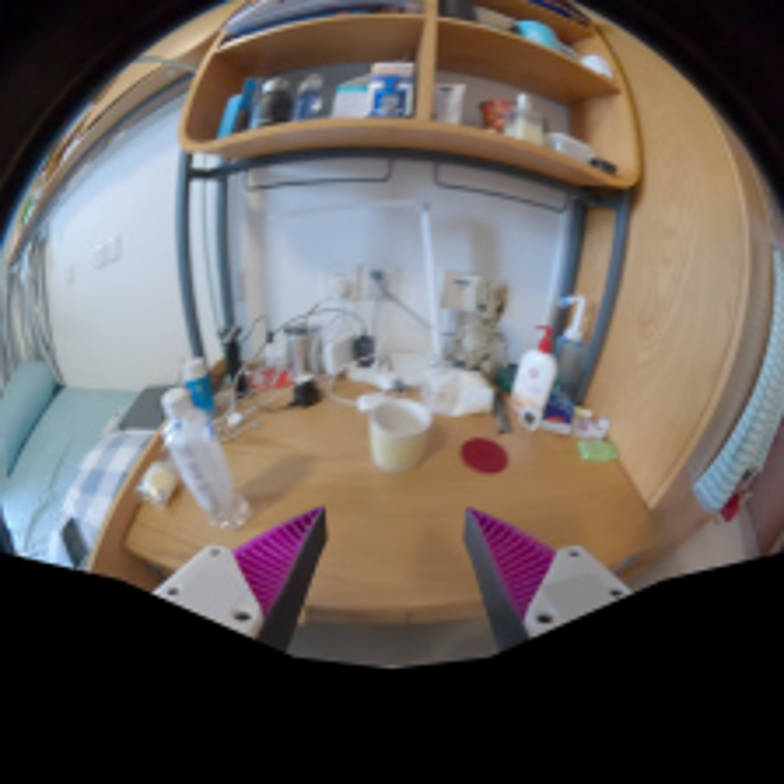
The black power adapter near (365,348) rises 9 centimeters from the work surface.
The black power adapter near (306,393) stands 5 centimeters high.
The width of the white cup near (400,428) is 7 centimeters.
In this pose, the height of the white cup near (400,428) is 8 centimeters.
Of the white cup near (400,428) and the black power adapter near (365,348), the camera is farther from the black power adapter.
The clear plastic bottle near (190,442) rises 20 centimeters from the work surface.
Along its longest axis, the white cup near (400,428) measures 11 centimeters.
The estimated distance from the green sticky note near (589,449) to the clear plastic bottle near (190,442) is 63 centimeters.
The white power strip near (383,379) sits 66 centimeters from the camera.
